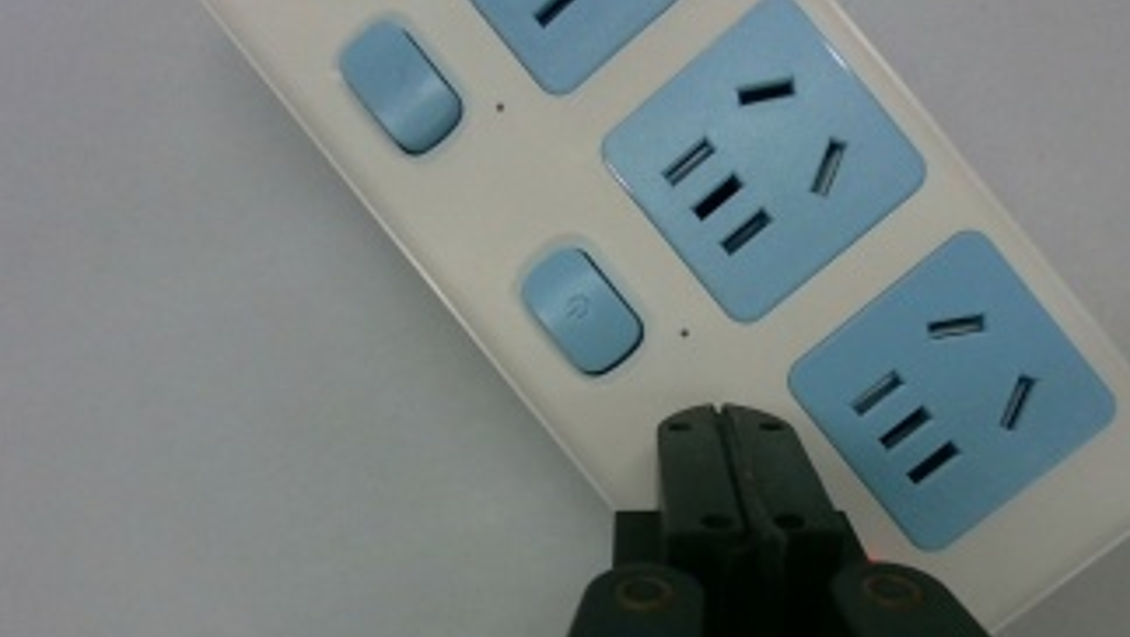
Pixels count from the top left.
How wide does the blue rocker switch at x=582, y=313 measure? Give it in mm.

12 millimetres

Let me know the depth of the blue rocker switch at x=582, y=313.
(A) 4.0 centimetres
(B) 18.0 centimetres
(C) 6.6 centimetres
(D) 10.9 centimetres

(D) 10.9 centimetres

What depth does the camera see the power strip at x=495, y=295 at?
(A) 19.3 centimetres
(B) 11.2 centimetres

(B) 11.2 centimetres

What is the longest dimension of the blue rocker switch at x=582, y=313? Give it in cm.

1.9 centimetres

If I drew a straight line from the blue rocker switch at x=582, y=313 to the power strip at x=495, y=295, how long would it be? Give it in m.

0.014 metres

